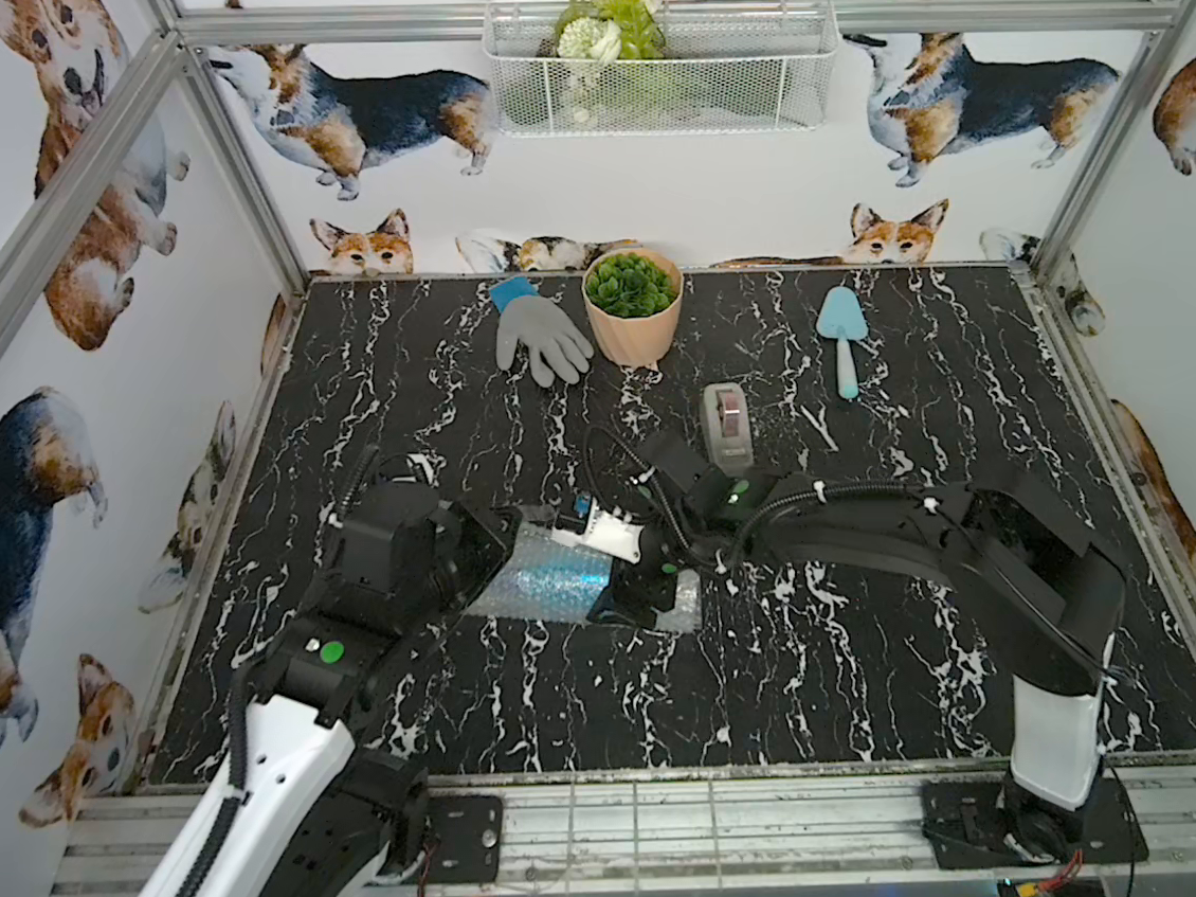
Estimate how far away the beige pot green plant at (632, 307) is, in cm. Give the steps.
Edges: (585, 307), (680, 307)
True size ≈ 12.4 cm
Size in pixels = 680 - 585 = 95 px
Focal length ≈ 790 px
Depth = focal length × true size / size in pixels = 790 × 12.4 / 95 = 103.1 cm
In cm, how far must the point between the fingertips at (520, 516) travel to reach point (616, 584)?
11.6
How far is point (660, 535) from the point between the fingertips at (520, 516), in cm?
14.1
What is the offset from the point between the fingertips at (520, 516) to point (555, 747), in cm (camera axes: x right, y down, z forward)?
3.2, 24.2, 2.5
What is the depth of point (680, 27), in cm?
93.6
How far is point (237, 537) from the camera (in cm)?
96.5
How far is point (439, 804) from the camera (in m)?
0.770
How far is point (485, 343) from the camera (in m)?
1.155
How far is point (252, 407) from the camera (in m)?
1.146
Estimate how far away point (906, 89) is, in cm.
106.1
